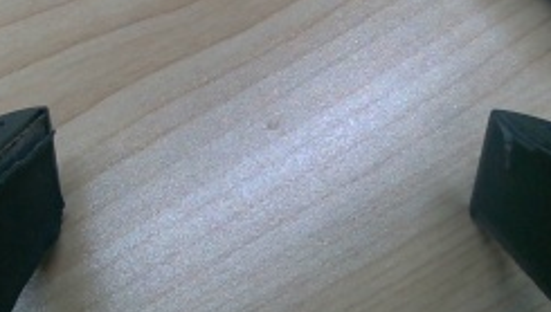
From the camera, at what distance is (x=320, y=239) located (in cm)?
10.4

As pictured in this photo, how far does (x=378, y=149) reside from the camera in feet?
0.368

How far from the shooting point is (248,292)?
0.098 metres

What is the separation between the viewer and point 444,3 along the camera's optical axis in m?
0.129

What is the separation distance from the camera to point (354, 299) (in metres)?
0.100

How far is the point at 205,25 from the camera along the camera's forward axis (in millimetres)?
120

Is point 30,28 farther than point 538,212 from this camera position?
Yes

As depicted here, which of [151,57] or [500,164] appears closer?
[500,164]

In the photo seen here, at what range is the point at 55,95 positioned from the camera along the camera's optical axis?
10.9 cm

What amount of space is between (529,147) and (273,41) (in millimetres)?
63

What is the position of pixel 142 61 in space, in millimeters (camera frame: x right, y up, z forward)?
(-32, 23, 115)

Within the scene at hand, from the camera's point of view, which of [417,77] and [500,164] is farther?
[417,77]

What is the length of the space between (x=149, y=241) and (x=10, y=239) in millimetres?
32

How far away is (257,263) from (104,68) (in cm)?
5.8

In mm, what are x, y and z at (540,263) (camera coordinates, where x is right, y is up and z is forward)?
(42, -17, 81)

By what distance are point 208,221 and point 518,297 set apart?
0.213 feet

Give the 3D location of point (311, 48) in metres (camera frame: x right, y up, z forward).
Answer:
(0.009, 0.027, 0.120)

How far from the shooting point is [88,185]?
0.103 m

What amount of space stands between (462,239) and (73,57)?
0.097 meters

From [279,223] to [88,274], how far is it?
0.132 ft

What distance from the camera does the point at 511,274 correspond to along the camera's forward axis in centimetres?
10.5
